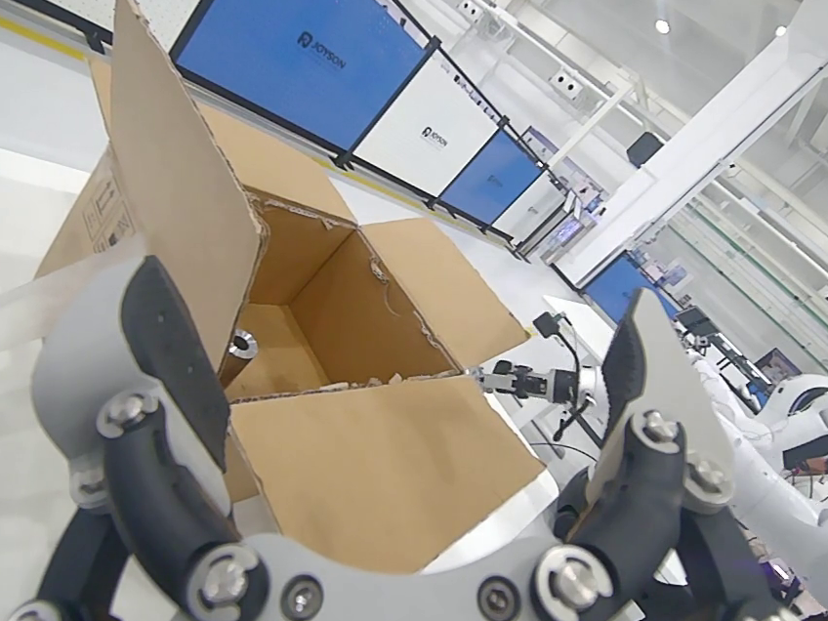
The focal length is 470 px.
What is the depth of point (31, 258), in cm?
41.6
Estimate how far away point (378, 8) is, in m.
2.73
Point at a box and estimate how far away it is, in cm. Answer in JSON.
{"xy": [374, 451], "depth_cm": 29.7}
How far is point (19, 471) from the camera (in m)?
0.30
